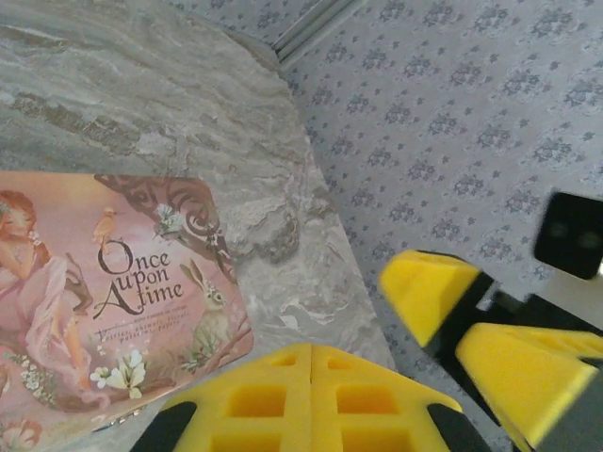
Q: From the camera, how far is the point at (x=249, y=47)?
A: ~68.9 centimeters
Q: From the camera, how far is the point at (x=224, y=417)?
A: ~6.0 centimeters
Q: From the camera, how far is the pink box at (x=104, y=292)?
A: ~26.6 centimeters
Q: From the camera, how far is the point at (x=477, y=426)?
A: ~66.8 centimeters
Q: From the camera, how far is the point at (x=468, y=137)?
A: ~62.5 centimeters
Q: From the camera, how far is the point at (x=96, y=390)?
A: ~24.1 centimeters
